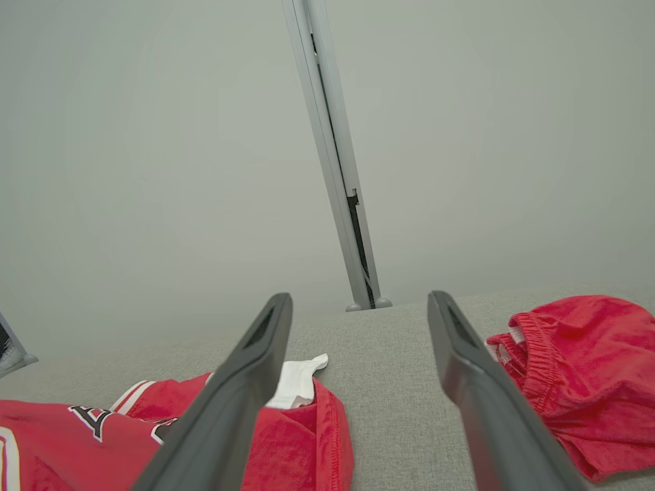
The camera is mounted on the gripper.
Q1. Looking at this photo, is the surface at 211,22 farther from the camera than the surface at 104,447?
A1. yes

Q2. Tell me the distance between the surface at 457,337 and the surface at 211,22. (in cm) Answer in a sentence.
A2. Taking depth into account, the surface at 457,337 and the surface at 211,22 are 76.5 centimetres apart.

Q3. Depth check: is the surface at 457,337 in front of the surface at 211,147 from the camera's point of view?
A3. yes

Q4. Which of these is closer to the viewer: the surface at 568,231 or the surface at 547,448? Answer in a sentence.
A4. Depth-wise, of the surface at 568,231 and the surface at 547,448, the nearer is the surface at 547,448.

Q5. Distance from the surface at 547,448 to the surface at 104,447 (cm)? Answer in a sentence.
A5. The actual distance between the surface at 104,447 and the surface at 547,448 is close to 30.0 centimetres.

